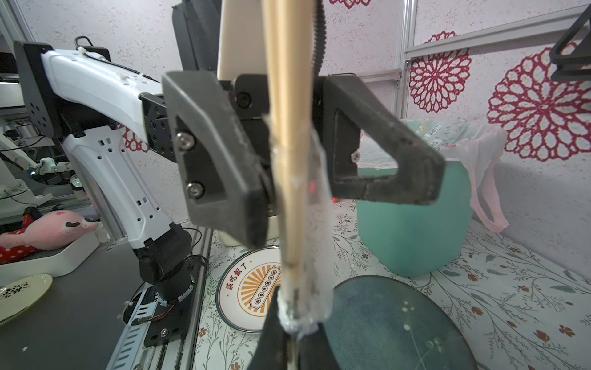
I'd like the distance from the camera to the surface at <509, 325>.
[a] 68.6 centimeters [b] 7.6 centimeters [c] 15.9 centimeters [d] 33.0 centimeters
[d]
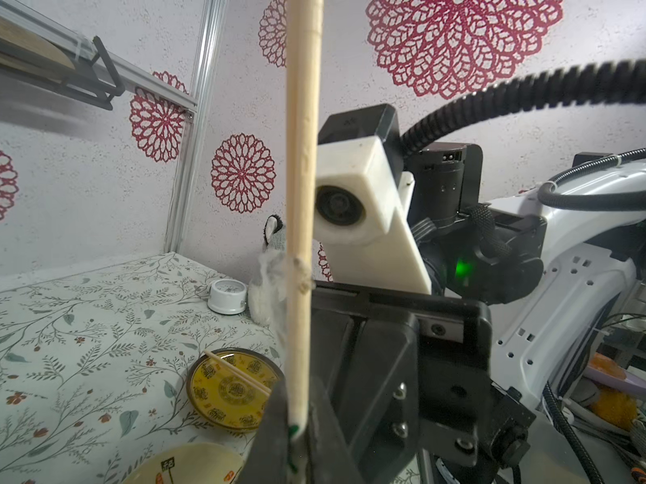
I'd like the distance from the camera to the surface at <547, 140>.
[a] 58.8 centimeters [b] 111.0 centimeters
[a]
